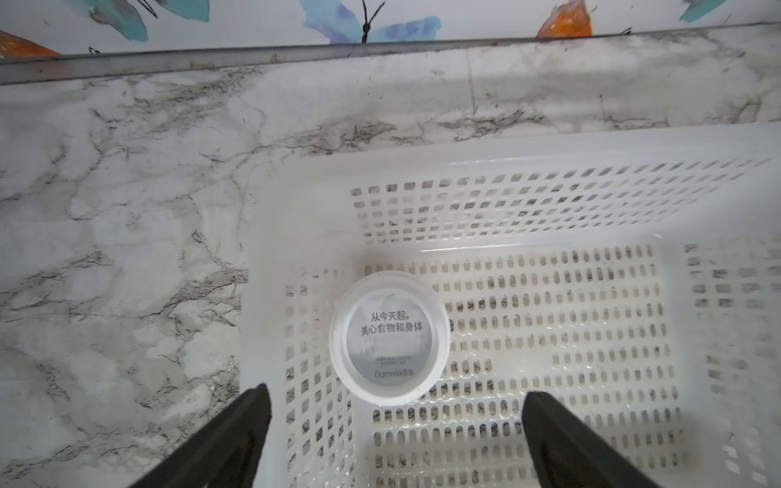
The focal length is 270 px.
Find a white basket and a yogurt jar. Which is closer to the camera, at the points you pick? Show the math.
White basket: pixel (595, 249), depth ≈ 24.0 cm
Yogurt jar: pixel (389, 338), depth ≈ 15.3 cm
Compare the depths: 15.3 < 24.0
Closer: yogurt jar
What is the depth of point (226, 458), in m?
0.075
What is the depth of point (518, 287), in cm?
23.4
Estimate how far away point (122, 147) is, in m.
0.254
